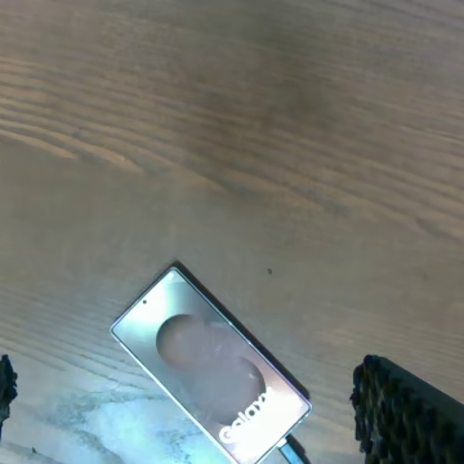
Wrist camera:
**The phone: left or right of the hand?**
Right.

**How much reach is still needed along the approach axis to get level with the phone? Report lengths in centimeters. Roughly is fine. Spell it out.**
Nineteen centimetres.

